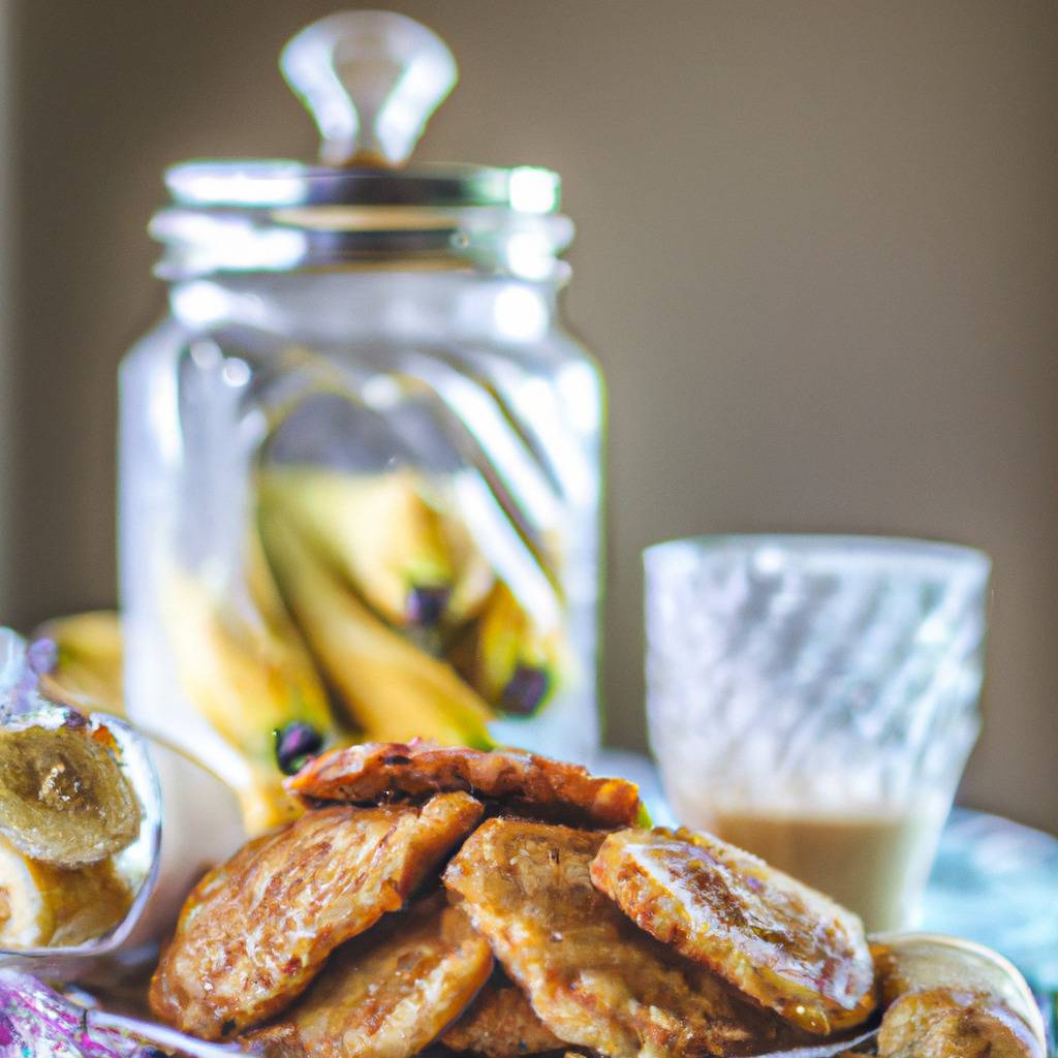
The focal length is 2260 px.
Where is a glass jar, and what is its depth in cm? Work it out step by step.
Position in the image: (361, 443)
Opposite edges: (278, 818), (373, 18)
Span in pixels = sqrt((373 - 278)^2 + (818 - 18)^2) = 806 px
Real span: about 22.4 cm
Distance from the camera = focal length * real span / span in pixels = 2260 * 22.4 / 806 = 62.8 cm
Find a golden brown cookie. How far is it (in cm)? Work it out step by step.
Position in the image: (471, 776)
Opposite edges: (306, 766), (635, 798)
Span in pixels = sqrt((635 - 306)^2 + (798 - 766)^2) = 331 px
Real span: about 6.8 cm
Distance from the camera = focal length * real span / span in pixels = 2260 * 6.8 / 331 = 46.4 cm
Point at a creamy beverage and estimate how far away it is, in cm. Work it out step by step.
Position in the image: (837, 852)
Opposite edges: (676, 812), (926, 874)
Span in pixels = sqrt((926 - 676)^2 + (874 - 812)^2) = 258 px
Real span: about 6.8 cm
Distance from the camera = focal length * real span / span in pixels = 2260 * 6.8 / 258 = 59.6 cm
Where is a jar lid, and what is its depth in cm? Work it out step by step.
Position in the image: (363, 131)
Opposite edges: (166, 173), (554, 173)
Span in pixels = 554 - 166 = 388 px
Real span: about 10.6 cm
Distance from the camera = focal length * real span / span in pixels = 2260 * 10.6 / 388 = 61.7 cm
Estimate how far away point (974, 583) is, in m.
0.618
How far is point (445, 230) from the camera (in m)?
0.615
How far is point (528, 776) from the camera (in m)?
0.461
